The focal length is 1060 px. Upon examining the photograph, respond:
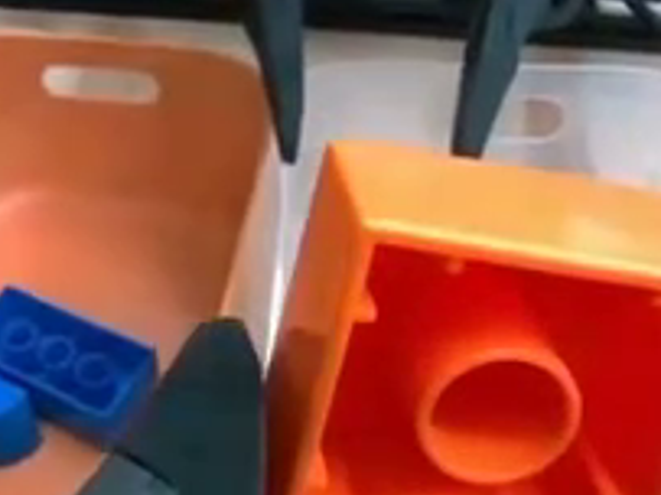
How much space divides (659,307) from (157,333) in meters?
0.32

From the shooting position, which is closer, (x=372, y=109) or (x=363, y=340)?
(x=363, y=340)

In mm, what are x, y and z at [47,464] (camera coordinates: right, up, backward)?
(-97, -74, -356)

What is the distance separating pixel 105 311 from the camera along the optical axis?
1.315 ft

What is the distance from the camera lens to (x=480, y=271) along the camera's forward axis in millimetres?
83

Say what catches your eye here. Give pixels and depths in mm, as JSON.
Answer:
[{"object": "orange brick", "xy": [490, 444], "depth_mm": 88}]

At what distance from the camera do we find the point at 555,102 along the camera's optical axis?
0.48 metres

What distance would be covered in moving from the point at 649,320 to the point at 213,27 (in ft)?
1.53

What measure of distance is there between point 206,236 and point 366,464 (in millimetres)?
342

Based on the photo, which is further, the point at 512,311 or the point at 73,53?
the point at 73,53

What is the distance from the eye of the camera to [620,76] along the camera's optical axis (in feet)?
1.62

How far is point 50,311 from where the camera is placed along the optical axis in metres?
0.37

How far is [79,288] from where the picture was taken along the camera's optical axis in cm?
40.8

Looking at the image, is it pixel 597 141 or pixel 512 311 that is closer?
pixel 512 311

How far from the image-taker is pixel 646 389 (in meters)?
0.09

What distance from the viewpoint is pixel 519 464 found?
8.7cm

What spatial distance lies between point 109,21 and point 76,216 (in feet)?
0.47

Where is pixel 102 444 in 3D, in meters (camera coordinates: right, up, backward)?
(-0.077, -0.066, -0.355)
